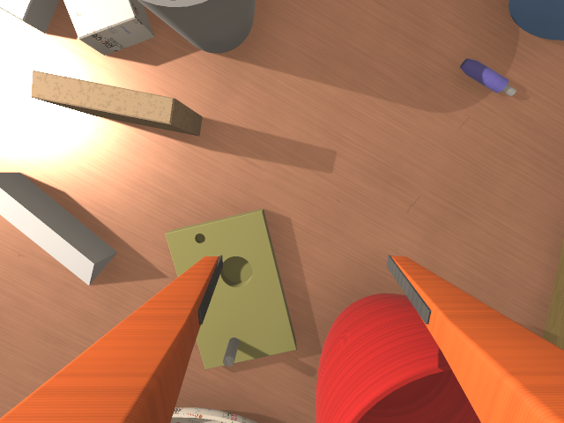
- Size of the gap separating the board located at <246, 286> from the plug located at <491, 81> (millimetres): 186 mm
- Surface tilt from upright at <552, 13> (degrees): 0 deg
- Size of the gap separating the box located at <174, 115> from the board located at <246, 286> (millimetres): 68 mm
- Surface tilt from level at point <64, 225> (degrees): 90 deg
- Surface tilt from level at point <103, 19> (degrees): 0 deg
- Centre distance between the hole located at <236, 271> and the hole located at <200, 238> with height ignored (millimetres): 39 mm
